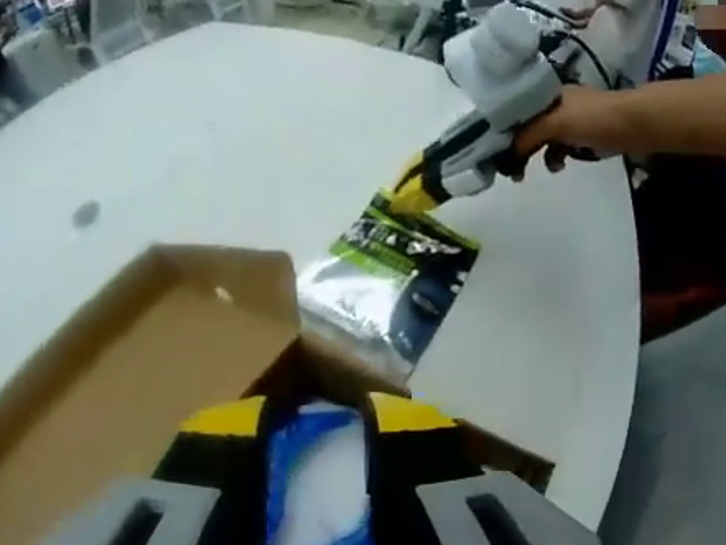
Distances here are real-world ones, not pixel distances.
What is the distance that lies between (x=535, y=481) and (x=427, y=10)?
92.62 inches

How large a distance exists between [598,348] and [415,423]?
11.36 inches

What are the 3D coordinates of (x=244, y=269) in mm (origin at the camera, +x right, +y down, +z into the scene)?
(-66, -1, 189)

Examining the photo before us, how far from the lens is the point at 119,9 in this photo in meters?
1.365

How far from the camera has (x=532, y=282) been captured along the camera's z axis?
32.0cm

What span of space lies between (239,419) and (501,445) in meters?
0.124

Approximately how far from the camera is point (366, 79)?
21.83 inches

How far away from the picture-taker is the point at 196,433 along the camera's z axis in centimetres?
7.8

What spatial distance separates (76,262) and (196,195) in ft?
0.506

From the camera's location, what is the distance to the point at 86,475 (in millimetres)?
142

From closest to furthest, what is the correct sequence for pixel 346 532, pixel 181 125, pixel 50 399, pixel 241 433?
pixel 241 433, pixel 346 532, pixel 50 399, pixel 181 125

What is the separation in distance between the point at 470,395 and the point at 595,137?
0.210 meters

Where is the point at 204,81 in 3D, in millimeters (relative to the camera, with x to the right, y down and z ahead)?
(-282, -348, 518)

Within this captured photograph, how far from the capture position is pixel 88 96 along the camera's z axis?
48.8cm

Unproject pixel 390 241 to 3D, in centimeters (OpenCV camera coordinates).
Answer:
(2.7, -2.9, 32.7)

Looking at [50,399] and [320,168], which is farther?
[320,168]

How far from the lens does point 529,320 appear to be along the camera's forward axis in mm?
294

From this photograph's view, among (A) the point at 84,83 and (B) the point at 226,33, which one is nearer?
(A) the point at 84,83

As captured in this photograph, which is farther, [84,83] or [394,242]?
[84,83]

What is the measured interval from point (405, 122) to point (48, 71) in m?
2.793

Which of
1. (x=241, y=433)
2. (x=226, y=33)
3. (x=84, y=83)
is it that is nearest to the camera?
(x=241, y=433)

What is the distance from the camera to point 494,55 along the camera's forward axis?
0.173m

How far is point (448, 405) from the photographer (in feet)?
0.795
